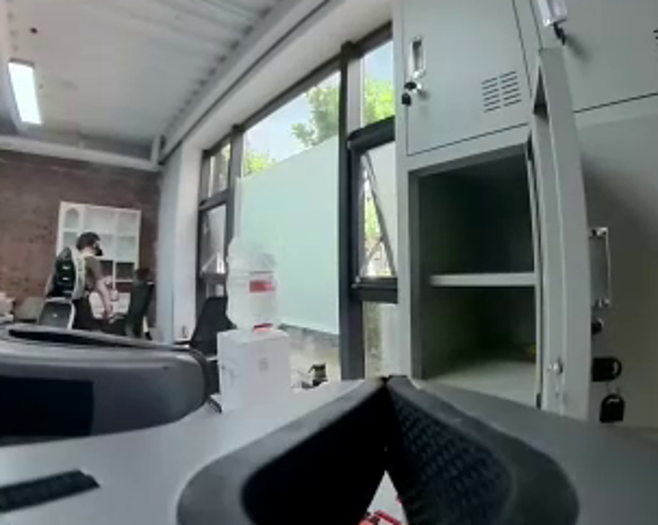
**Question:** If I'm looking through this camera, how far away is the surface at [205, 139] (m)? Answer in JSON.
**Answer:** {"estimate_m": 3.50}

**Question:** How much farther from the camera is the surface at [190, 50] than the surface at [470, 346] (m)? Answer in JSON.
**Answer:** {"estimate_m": 1.51}

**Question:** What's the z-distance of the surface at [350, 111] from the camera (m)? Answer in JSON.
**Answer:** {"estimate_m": 1.77}

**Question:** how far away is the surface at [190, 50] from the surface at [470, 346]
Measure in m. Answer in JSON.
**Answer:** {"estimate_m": 2.86}

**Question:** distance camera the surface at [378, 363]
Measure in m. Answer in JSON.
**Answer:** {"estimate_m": 1.88}

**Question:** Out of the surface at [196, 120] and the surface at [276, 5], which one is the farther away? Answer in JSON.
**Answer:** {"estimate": "surface at [196, 120]"}

